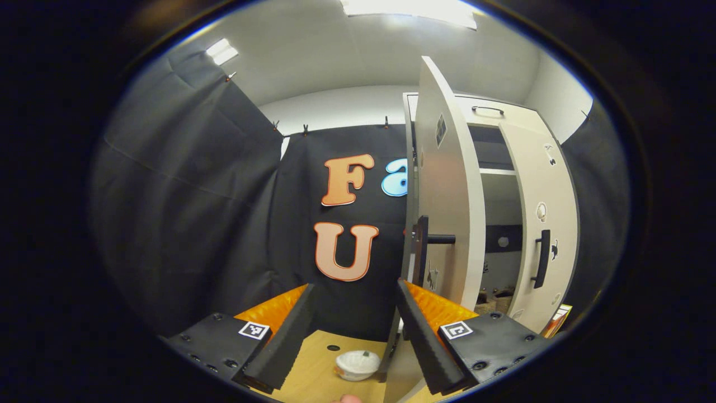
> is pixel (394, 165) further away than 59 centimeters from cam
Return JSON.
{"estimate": true}
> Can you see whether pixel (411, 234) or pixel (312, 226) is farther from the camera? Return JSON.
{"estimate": "pixel (312, 226)"}
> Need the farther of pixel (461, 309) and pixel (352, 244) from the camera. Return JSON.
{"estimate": "pixel (352, 244)"}
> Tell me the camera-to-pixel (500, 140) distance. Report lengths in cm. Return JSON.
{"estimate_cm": 37.2}
